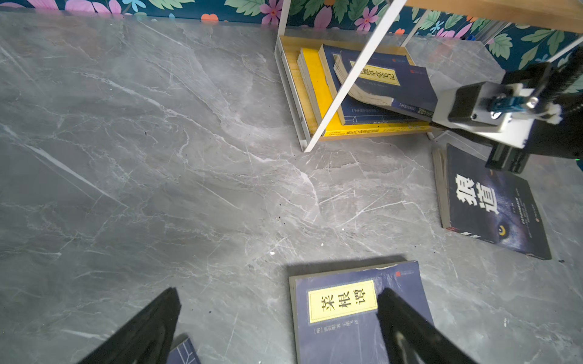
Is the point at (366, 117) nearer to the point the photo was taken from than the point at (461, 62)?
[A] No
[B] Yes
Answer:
[B] Yes
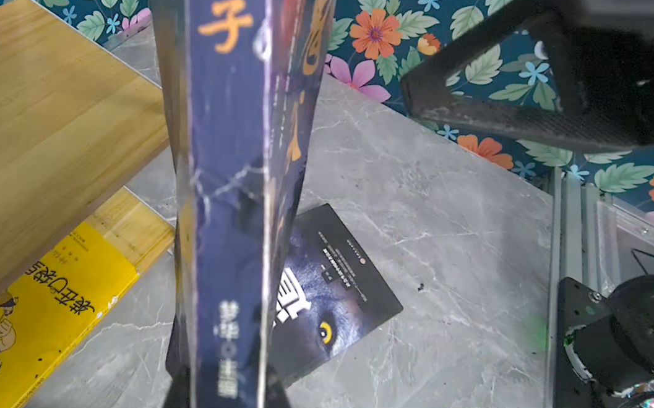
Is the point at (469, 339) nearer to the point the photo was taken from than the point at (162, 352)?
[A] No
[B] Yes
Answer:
[A] No
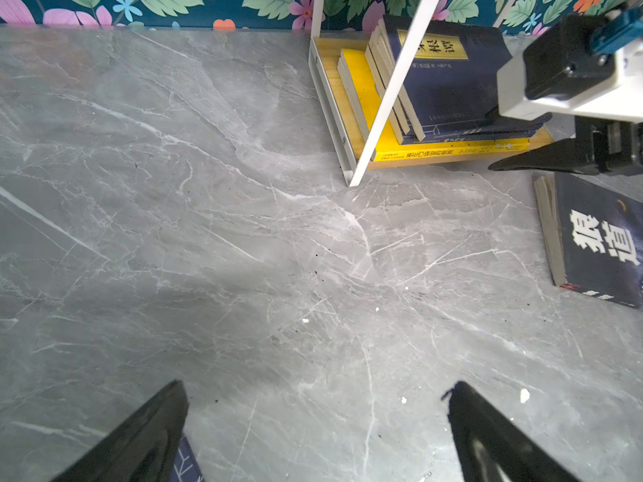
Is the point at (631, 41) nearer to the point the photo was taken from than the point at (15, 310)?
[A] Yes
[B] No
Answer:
[A] Yes
